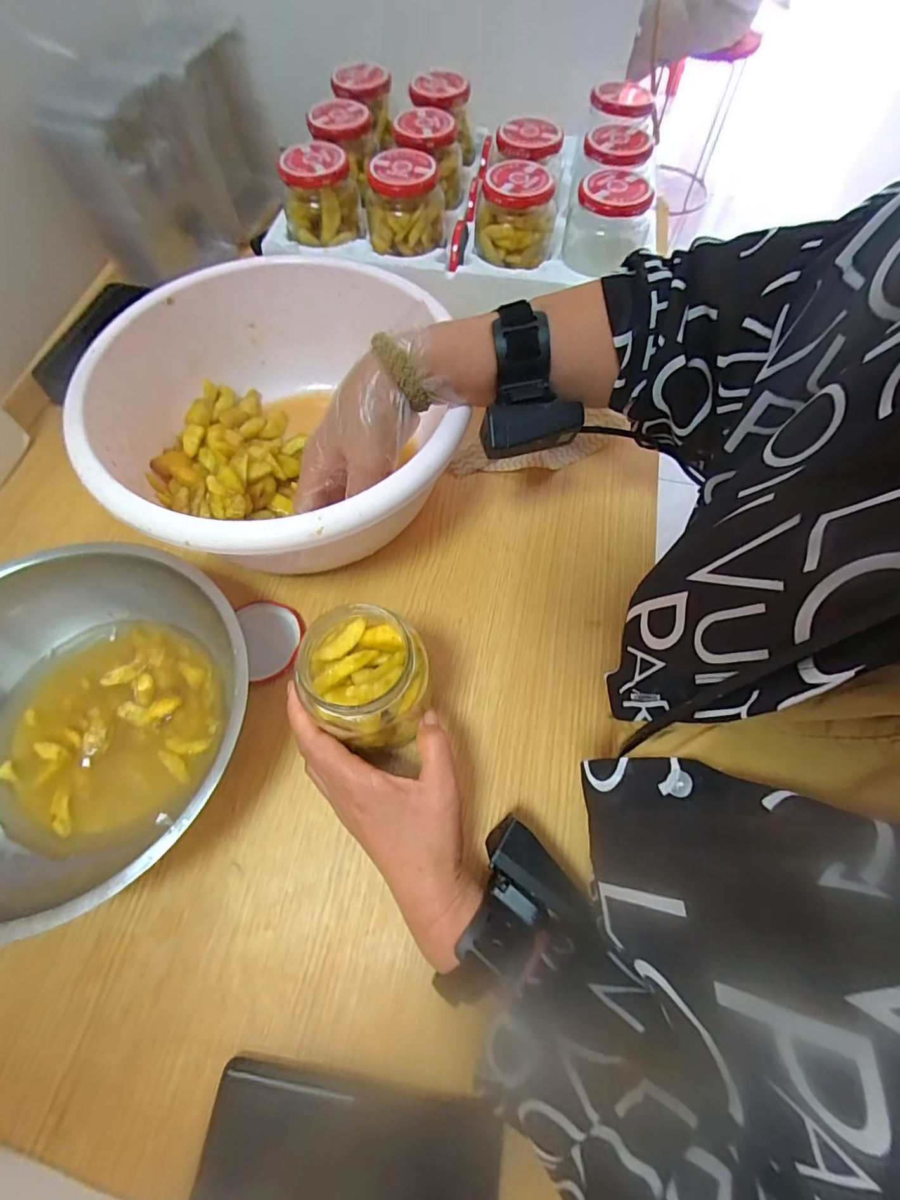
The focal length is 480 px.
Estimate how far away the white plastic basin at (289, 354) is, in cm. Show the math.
Endpoints: (63, 415), (469, 415)
Actual size ≈ 35.3 cm
Apparent size = 469 - 63 = 406 px
Distance from the camera = focal length * actual size / apparent size = 480 * 35.3 / 406 = 41.7 cm
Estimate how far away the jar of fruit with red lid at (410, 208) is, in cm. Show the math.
Endpoints: (405, 148), (405, 257)
Actual size ≈ 11.4 cm
Apparent size = 257 - 148 = 109 px
Distance from the camera = focal length * actual size / apparent size = 480 * 11.4 / 109 = 50.2 cm
